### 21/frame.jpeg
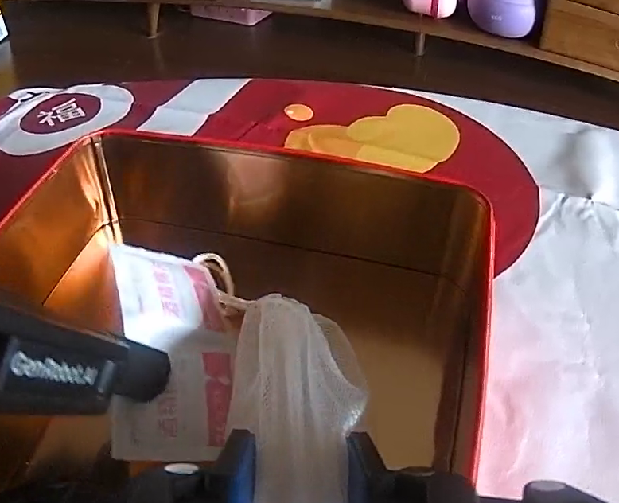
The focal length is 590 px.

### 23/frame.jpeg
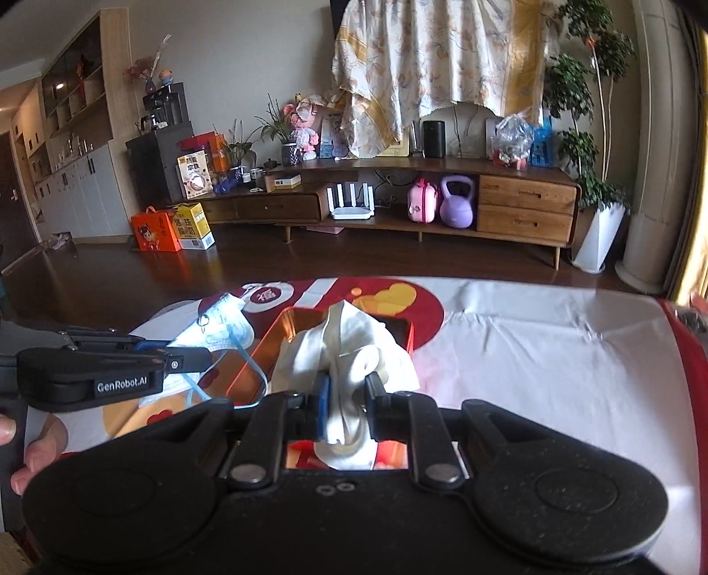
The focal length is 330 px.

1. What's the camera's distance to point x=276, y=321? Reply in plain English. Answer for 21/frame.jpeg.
Seen from the camera, point x=276, y=321 lies at a depth of 0.6 feet.
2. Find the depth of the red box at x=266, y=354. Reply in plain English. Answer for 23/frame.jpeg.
The red box at x=266, y=354 appears at a camera distance of 1.3 feet.
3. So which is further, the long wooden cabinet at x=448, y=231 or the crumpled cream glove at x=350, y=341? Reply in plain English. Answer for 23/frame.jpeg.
For the long wooden cabinet at x=448, y=231 versus the crumpled cream glove at x=350, y=341, the deeper object is the long wooden cabinet.
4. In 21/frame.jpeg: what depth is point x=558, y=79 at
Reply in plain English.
Along the camera's viewing axis, point x=558, y=79 is 4.9 feet out.
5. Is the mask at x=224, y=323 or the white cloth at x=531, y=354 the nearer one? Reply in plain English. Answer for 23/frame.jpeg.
The nearer to the camera, of the mask at x=224, y=323 and the white cloth at x=531, y=354, is the mask.
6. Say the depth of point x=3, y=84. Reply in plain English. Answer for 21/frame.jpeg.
As far as I can tell, point x=3, y=84 is 5.0 feet from the camera.
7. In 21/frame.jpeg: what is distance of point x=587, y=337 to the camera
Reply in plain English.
From the lens, point x=587, y=337 is about 0.8 feet away.
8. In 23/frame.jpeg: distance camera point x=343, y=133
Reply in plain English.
As far as I can tell, point x=343, y=133 is 5.8 feet from the camera.
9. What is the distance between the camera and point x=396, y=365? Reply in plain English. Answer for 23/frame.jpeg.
The distance from the camera to point x=396, y=365 is 0.4 feet.
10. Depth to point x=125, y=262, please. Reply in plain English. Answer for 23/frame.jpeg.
The distance from the camera to point x=125, y=262 is 7.1 feet.
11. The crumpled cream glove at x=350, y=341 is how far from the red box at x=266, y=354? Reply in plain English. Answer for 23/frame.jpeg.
Going straight from the red box at x=266, y=354 to the crumpled cream glove at x=350, y=341 covers 1.0 feet.
